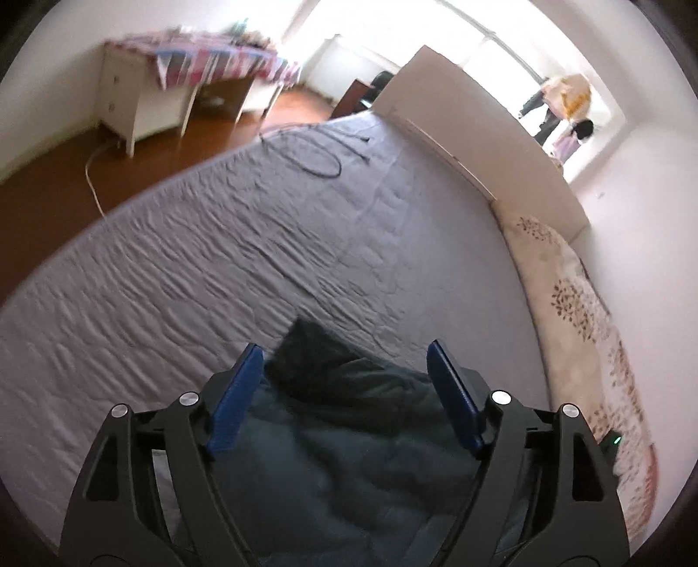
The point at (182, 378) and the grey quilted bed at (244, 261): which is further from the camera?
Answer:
Of the two, the point at (182, 378) and the grey quilted bed at (244, 261), the farther is the grey quilted bed at (244, 261).
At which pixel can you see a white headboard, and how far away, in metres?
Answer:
(471, 145), 1.422 meters
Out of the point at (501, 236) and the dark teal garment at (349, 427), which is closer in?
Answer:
The nearer to the camera, of the point at (501, 236) and the dark teal garment at (349, 427), is the dark teal garment at (349, 427).
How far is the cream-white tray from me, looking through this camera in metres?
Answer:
I'd need a view that shows the cream-white tray, and this one doesn't.
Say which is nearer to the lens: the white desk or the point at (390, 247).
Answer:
In the comparison between the white desk and the point at (390, 247), the closer to the camera is the point at (390, 247).
